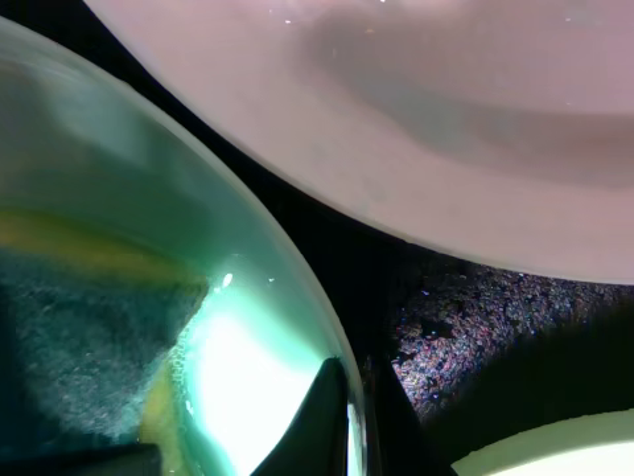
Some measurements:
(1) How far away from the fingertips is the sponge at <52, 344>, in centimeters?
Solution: 6 centimetres
